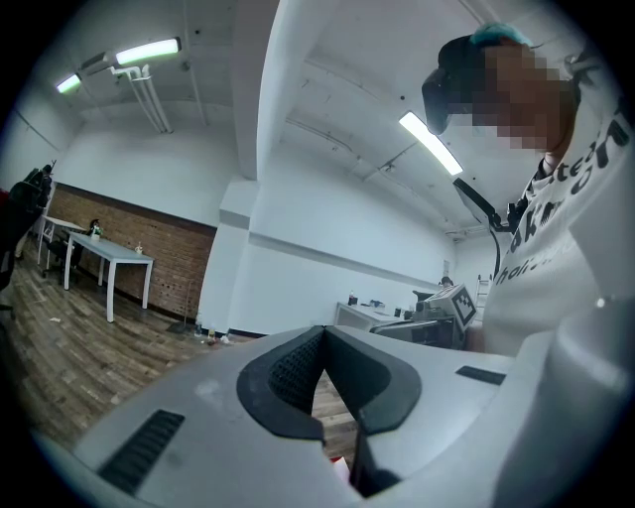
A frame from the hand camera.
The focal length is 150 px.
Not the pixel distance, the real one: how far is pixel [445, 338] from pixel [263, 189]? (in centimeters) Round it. Roughly 237 cm in a straight line.
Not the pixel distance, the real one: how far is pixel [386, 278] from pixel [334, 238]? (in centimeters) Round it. Roughly 142 cm in a straight line.
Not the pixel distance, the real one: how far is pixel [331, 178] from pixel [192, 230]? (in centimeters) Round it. Roughly 235 cm in a straight line.
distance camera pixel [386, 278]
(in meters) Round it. Somewhere near 2.88 m.
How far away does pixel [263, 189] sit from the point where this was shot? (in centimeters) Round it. Looks like 201 cm.
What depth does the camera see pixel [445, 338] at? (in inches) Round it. 7 in from the camera.
